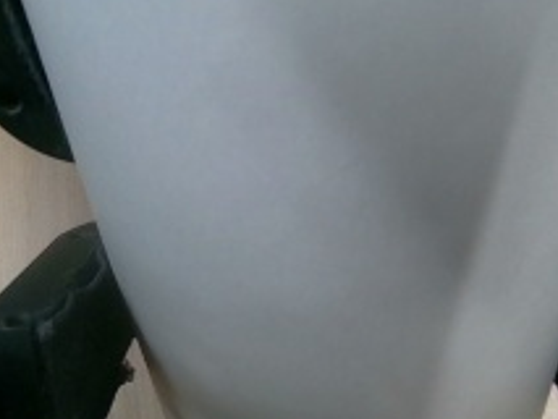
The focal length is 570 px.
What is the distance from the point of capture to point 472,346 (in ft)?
0.205

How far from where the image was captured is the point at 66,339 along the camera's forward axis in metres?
0.068

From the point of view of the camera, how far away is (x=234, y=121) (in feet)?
0.160

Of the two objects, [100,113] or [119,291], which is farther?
[119,291]

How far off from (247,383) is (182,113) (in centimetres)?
3.4

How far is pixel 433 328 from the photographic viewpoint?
0.197ft

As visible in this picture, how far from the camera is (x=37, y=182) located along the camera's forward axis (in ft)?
0.614

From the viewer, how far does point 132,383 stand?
0.515 feet

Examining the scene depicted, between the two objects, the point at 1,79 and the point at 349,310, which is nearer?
the point at 349,310

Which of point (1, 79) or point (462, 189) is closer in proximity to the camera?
point (462, 189)

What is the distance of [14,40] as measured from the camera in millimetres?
78

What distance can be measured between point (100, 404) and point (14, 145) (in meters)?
0.142

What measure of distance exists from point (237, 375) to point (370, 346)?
0.017m

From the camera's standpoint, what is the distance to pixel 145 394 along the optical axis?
0.510 feet

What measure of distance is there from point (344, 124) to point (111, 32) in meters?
0.021

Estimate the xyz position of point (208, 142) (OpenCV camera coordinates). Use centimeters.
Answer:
(-0.6, -0.6, 5.1)

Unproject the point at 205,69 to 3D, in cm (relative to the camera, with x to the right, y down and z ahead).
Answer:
(-0.6, -1.1, 4.7)

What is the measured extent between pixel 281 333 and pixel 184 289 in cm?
1.2

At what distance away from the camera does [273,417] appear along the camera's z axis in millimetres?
69

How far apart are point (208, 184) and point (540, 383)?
0.174 ft

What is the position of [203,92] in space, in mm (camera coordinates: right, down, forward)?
(-6, -10, 48)
